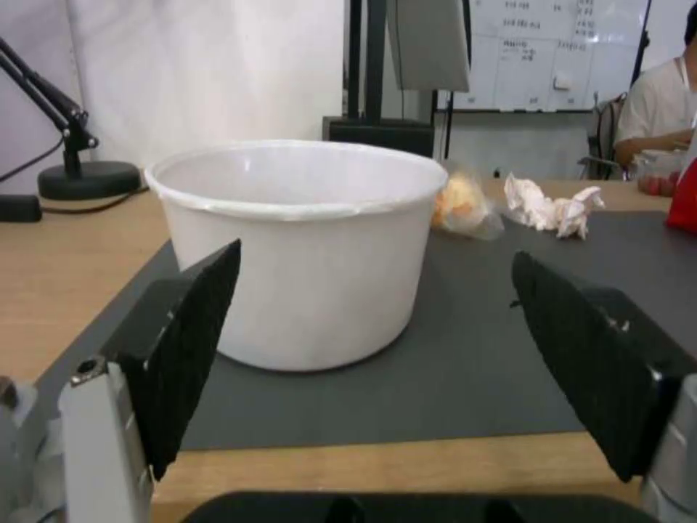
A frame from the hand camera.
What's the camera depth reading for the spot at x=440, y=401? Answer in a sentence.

Its depth is about 22.0 cm.

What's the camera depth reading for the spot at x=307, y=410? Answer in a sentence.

Its depth is about 21.0 cm.

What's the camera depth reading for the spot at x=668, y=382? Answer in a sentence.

Its depth is about 6.8 cm.

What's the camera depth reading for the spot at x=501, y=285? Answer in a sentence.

Its depth is about 34.7 cm.

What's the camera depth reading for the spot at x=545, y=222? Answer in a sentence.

Its depth is about 48.5 cm.

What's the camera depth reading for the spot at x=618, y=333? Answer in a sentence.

Its depth is about 7.8 cm.

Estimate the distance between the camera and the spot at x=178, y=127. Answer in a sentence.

The camera is 74.7 cm from the spot at x=178, y=127.

